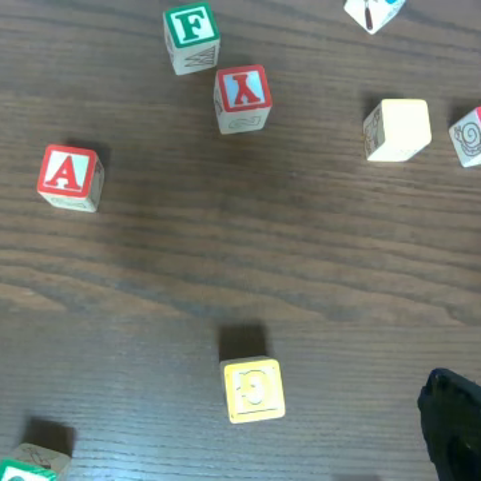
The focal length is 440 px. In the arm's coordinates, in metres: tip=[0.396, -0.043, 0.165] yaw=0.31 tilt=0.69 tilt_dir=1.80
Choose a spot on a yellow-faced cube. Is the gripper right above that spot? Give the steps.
Yellow-faced cube: pixel (249, 374)
Where the gripper would land: (181, 362)
Error right in the picture ~ 0.035 m
Error up in the picture ~ -0.005 m
Picture right, in the arm's axes = (cos(yaw), sin(yaw)) = (cos(0.31), sin(0.31)) = (0.952, 0.305)
Picture up, in the arm's axes = (-sin(yaw), cos(yaw)) = (-0.305, 0.952)
Move = error right * picture right + error up * picture up = 0.035 * (0.952, 0.305) + (-0.005) * (-0.305, 0.952) = (0.035, 0.006) m
Goal = tip + move = (0.396, -0.043) + (0.035, 0.006) = (0.431, -0.037) m
Length of the move = sqrt(0.035**2 + 0.006**2) = 0.036 m
Lined up (within 0.02 m)? 0.036 >= 0.02, so no
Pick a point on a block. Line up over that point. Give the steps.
Block: pixel (71, 181)
Where the gripper would land: (181, 362)
Error right in the picture ~ -0.066 m
Error up in the picture ~ 0.101 m
Picture right, in the arm's axes = (cos(yaw), sin(yaw)) = (cos(0.31), sin(0.31)) = (0.952, 0.305)
Picture up, in the arm's axes = (-sin(yaw), cos(yaw)) = (-0.305, 0.952)
Move = error right * picture right + error up * picture up = -0.066 * (0.952, 0.305) + 0.101 * (-0.305, 0.952) = (-0.094, 0.076) m
Goal = tip + move = (0.396, -0.043) + (-0.094, 0.076) = (0.302, 0.033) m
Length of the move = sqrt((-0.094)**2 + 0.076**2) = 0.121 m
Lined up before moving (within 0.02 m)? 0.121 >= 0.02, so no
